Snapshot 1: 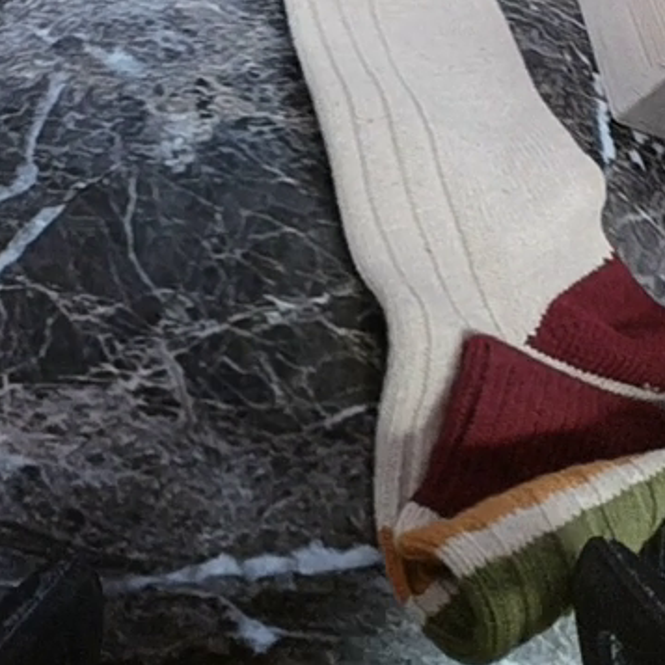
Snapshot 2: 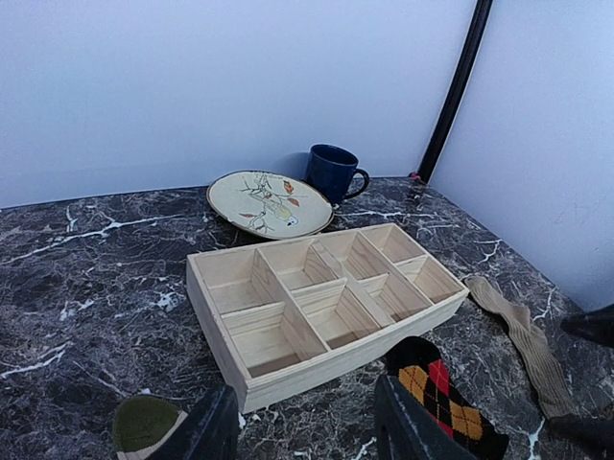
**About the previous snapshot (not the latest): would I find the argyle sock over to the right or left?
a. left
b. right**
b

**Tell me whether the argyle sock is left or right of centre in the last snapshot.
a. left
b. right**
b

